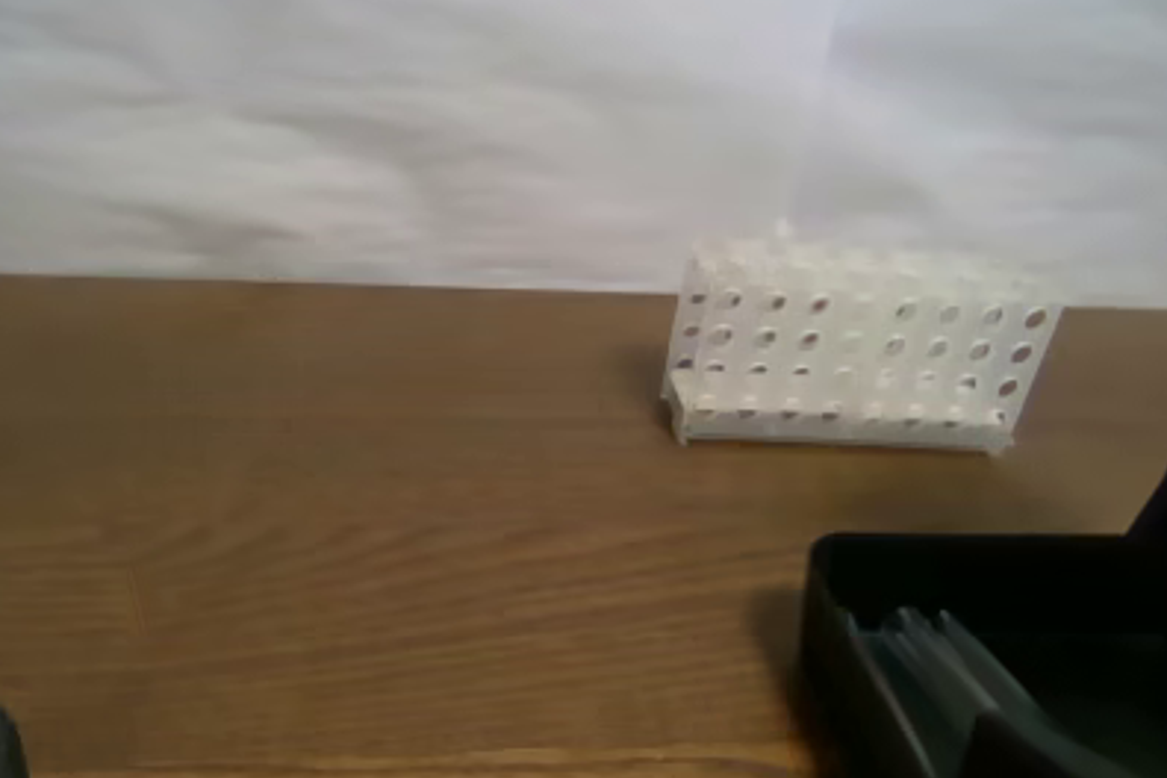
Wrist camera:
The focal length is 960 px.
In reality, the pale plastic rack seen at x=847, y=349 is 99 millimeters wide.
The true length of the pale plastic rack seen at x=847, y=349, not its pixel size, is 191 millimeters.
